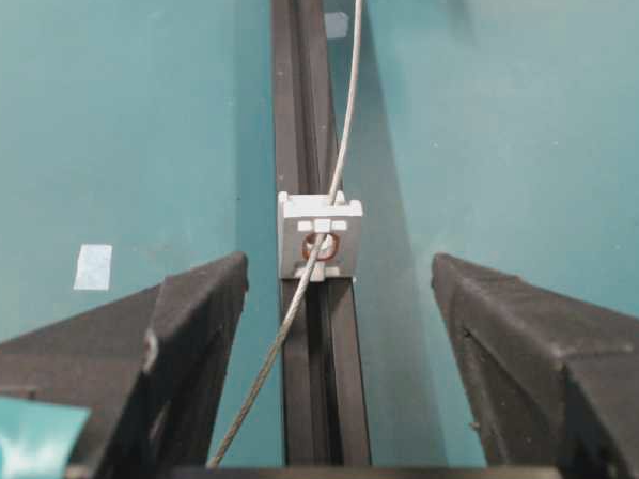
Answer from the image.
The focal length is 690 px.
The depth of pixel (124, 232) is 0.235 metres.
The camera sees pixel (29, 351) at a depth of 0.086 metres.
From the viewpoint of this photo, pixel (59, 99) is 0.272 metres away.
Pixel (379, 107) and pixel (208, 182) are 0.081 metres apart.
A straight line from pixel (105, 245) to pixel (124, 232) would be 0.008 metres long.
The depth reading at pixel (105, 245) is 0.231 metres.
